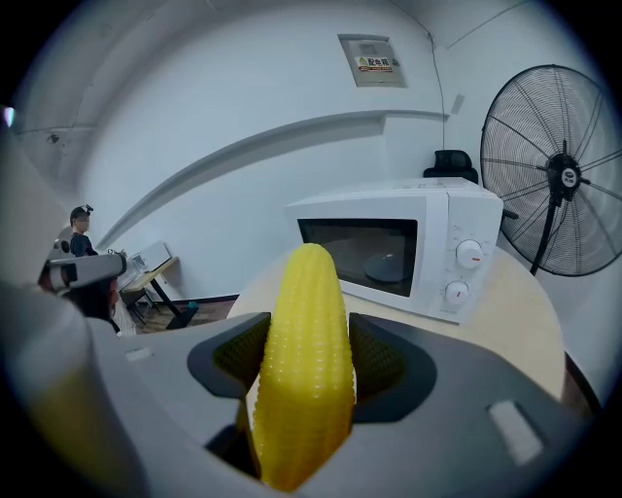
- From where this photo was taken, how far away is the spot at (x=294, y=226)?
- The depth is 38.5 centimetres.
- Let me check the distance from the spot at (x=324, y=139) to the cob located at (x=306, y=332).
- Straight line: 127.5 centimetres.
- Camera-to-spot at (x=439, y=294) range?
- About 19.9 centimetres from the camera.
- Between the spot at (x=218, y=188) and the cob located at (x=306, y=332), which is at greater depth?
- The spot at (x=218, y=188).
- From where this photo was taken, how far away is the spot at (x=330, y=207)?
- Close to 28.2 centimetres.
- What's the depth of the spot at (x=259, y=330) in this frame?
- 6.8 centimetres, roughly.
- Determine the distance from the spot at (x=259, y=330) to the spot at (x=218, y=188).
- Estimated: 145.6 centimetres.
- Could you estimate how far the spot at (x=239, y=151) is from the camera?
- It's roughly 102.7 centimetres from the lens.
